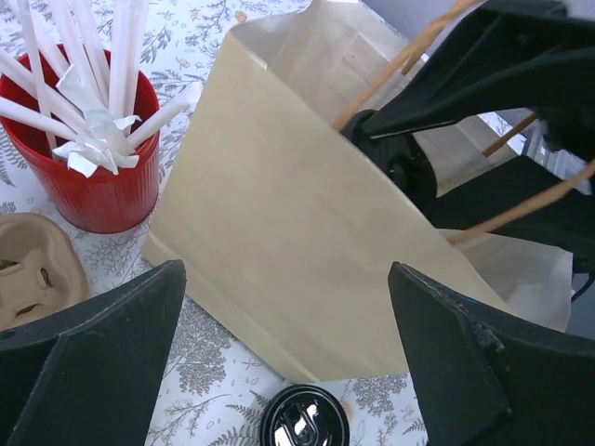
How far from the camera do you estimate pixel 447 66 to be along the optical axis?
18.3 centimetres

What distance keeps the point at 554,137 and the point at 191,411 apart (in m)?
0.37

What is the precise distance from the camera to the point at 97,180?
279 mm

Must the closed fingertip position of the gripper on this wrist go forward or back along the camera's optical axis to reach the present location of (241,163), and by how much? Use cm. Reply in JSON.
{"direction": "forward", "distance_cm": 5.3}

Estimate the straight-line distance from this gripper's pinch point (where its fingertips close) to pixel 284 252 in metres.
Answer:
0.08

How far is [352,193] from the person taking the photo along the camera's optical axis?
0.589ft

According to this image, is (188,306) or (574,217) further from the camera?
(188,306)

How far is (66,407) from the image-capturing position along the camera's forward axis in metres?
0.07

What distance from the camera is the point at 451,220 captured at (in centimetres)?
21.6

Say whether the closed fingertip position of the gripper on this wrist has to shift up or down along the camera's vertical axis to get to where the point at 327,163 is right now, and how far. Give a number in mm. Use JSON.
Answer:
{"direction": "up", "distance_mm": 48}

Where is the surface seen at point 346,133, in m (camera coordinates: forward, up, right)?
(0.199, 0.051, 0.031)

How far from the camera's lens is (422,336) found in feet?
0.37

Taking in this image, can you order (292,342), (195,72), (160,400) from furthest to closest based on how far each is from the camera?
(195,72), (160,400), (292,342)

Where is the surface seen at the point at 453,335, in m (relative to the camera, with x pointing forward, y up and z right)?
(0.091, -0.028, 0.041)

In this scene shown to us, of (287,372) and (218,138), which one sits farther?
(287,372)

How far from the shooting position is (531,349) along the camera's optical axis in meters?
0.06

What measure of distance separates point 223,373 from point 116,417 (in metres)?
0.31

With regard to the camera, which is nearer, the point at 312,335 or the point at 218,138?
the point at 218,138

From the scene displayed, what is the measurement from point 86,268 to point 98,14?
0.33 metres

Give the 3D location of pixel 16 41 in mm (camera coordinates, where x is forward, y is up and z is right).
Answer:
(411, 211, -312)

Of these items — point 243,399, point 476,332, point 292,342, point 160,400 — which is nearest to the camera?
point 476,332

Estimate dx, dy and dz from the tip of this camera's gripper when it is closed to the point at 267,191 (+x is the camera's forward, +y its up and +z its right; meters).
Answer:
(0.055, 0.037, -0.011)

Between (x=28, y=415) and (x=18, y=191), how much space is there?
1.267ft

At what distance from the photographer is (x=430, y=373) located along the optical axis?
106 mm

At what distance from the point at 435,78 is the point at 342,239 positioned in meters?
0.10

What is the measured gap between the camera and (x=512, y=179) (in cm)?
21.0

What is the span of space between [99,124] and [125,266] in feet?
0.72
